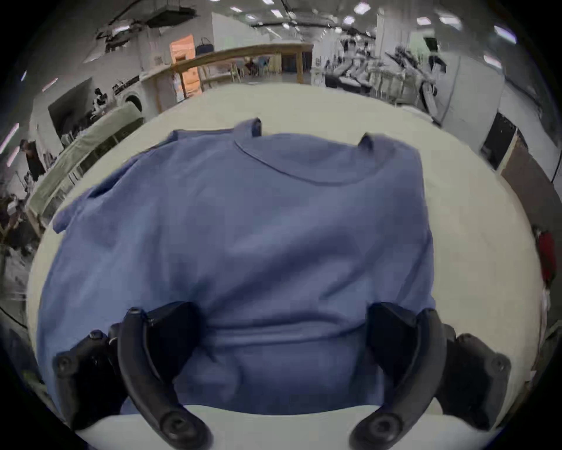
(1) how far is the point at x=255, y=105 from the point at x=332, y=116 in real life
[millimetres] Tell me briefly.
Solution: 223 mm or so.
(2) how far is the point at x=327, y=106 from the point at x=291, y=106 in real life
[millimetres] Tell me briefly.
Solution: 123 mm or so.
(3) how far is the point at x=300, y=95 from the point at x=344, y=114 in real life
[millimetres] Tell me briefly.
Solution: 244 mm or so.
(4) How far does the camera sit from the point at x=291, y=106? [millimetres] Tell me briefly.
Solution: 392 mm, roughly.
(5) please estimate depth for the point at x=327, y=106
[millimetres] Tell me briefly.
Solution: Looks like 416 mm.
(6) Quick sanity check: the point at x=315, y=110 more than 600 mm out from the camera? (yes/no)
Solution: No.
(7) What's the camera depth reading for the point at x=255, y=105? [millimetres] Tell me briefly.
Solution: About 402 mm from the camera.
